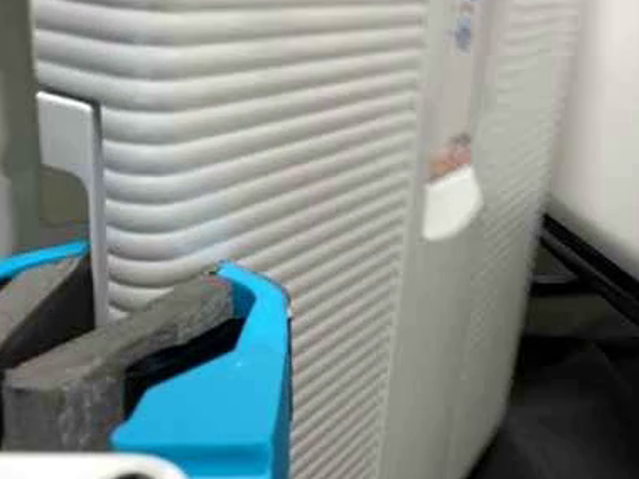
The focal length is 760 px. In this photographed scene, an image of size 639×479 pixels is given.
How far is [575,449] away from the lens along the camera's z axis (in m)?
0.497

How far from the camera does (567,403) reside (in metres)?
0.532

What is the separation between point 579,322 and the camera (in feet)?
2.001

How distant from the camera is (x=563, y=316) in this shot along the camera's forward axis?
24.33 inches

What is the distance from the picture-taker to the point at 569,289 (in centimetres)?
63.6

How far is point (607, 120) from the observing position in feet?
1.351

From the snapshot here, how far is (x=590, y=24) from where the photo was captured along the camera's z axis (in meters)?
0.417

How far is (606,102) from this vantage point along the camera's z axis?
412 mm

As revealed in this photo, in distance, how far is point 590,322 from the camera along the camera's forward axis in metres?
0.611
